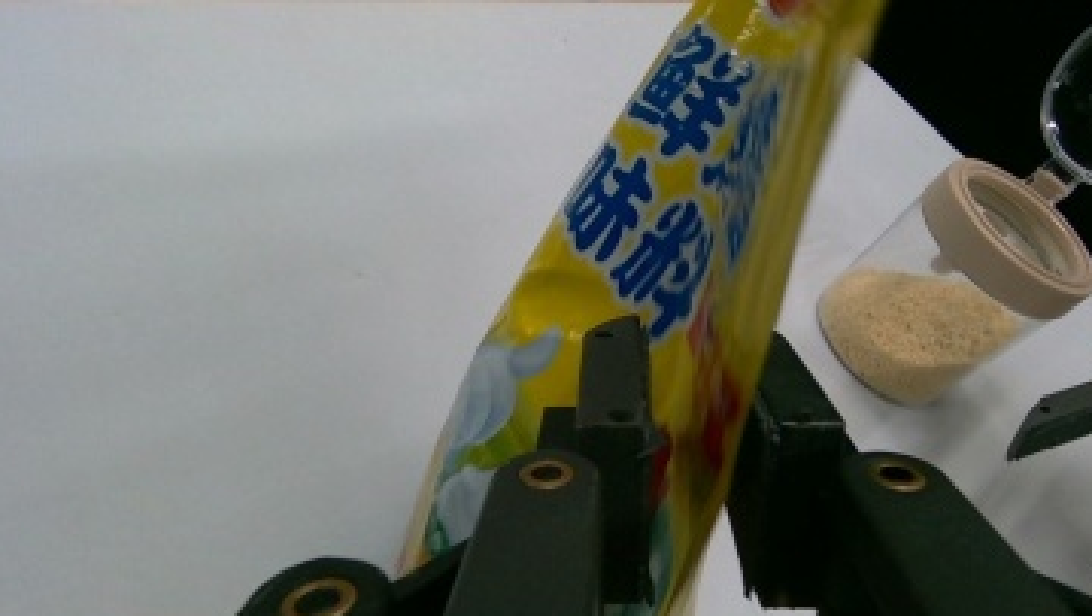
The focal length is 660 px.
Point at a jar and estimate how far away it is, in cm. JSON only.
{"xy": [975, 268], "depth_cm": 26.6}
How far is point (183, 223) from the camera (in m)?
0.22
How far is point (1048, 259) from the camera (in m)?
0.30
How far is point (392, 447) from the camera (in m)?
0.21
